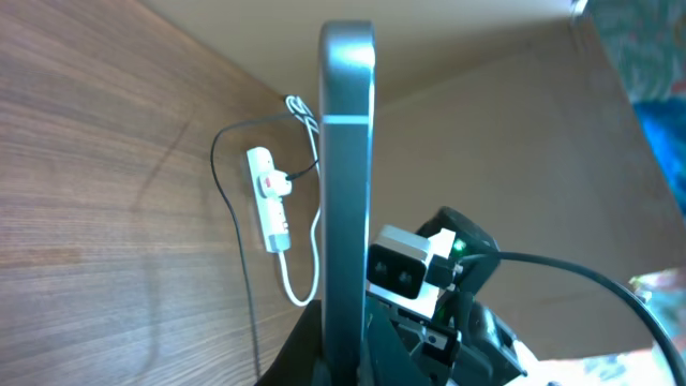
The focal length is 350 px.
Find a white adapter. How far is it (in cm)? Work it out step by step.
Location: (272, 187)
Edges: (264, 148), (285, 250)
Size in pixels = sqrt((285 - 264)^2 + (250 - 148)^2) = 104 px
Physical size: about 20.2 cm
Depth = focal length * physical size / size in pixels = 350 * 20.2 / 104 = 68.0 cm
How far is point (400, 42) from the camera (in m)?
0.788
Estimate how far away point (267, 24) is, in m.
0.638
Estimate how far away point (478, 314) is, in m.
0.317
